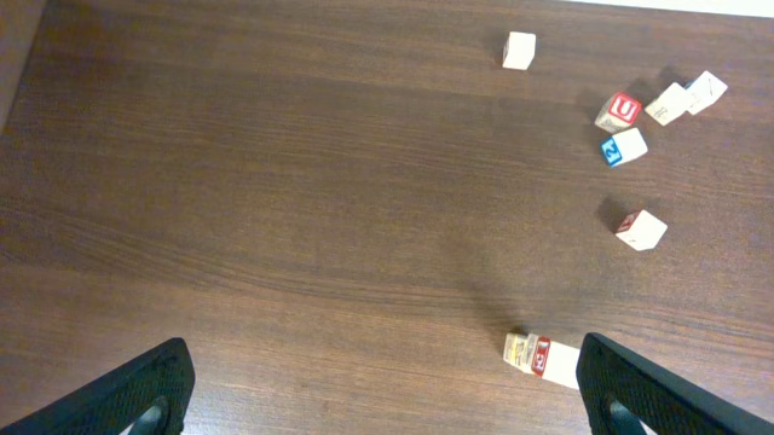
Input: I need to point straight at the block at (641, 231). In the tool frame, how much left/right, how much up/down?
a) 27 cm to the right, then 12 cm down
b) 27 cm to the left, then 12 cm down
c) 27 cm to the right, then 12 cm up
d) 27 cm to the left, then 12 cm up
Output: a)
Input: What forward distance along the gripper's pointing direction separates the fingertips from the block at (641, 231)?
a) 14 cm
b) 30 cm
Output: b)
